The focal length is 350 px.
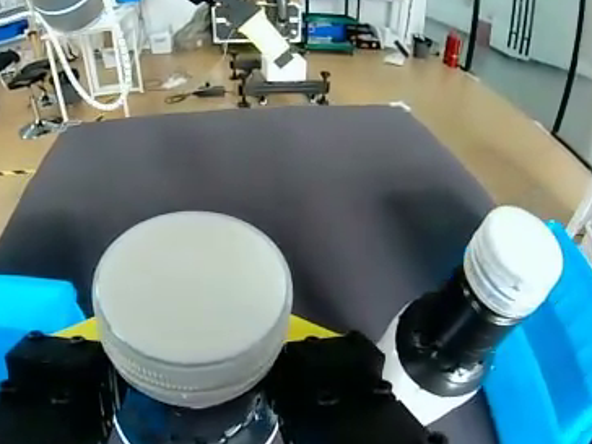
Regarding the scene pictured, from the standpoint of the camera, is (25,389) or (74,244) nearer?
(25,389)

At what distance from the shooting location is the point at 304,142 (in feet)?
1.734

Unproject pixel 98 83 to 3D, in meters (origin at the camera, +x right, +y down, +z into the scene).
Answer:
(-1.572, -1.131, 2.300)

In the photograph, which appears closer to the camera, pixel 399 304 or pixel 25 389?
pixel 25 389

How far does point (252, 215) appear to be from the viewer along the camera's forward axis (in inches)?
15.58

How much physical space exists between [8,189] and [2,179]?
0.138 m

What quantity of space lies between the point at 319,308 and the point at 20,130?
2.615 metres

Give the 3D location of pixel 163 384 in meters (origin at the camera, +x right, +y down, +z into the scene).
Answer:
(-0.025, 0.035, 0.062)

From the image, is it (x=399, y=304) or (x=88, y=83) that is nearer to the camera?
(x=399, y=304)

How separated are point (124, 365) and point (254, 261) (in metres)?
0.037

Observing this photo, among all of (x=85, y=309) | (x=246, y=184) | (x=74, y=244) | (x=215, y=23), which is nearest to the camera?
(x=85, y=309)

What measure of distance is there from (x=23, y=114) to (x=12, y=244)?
2673 mm

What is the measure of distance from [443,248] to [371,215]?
9.9 cm

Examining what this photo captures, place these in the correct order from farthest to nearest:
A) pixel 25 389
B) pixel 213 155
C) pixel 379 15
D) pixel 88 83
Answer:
pixel 379 15, pixel 88 83, pixel 213 155, pixel 25 389

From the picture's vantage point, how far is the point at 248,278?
74 mm

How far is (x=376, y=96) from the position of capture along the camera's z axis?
2681mm

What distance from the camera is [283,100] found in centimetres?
242.0

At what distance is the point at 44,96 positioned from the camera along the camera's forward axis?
205.7cm

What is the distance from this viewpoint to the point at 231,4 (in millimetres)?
233

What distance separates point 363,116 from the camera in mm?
619

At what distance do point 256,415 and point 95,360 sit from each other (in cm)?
4.9

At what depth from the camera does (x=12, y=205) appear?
1320 mm

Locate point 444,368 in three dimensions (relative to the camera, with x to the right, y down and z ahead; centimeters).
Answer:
(6.8, 6.4, 13.2)
